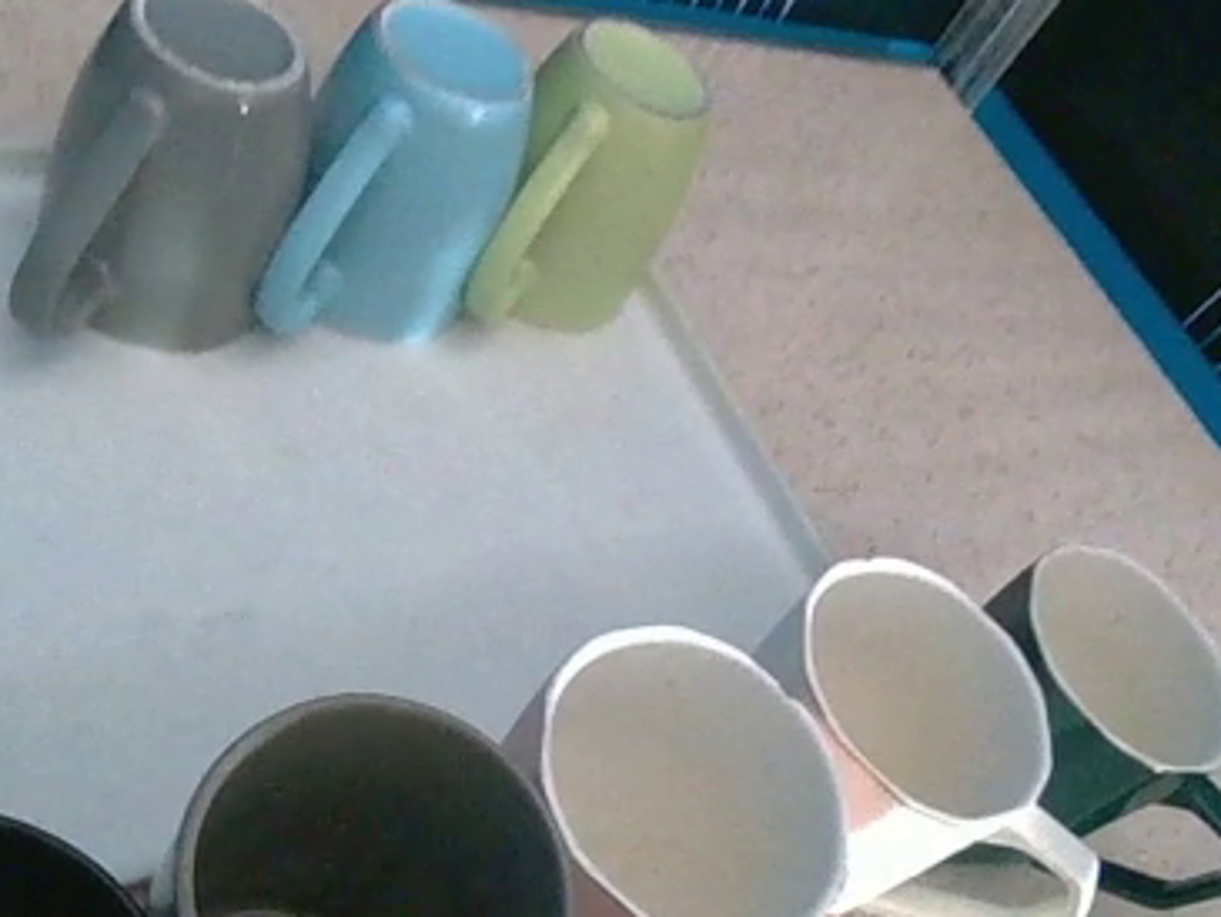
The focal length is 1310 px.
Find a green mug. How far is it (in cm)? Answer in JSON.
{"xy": [590, 179], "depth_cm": 48.5}
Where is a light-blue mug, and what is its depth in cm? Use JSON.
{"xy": [389, 155], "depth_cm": 43.0}
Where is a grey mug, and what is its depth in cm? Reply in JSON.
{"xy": [175, 155], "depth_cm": 38.6}
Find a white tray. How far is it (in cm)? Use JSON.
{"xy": [75, 610], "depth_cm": 37.5}
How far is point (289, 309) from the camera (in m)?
0.44
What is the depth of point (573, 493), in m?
0.49
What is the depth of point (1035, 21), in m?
0.89
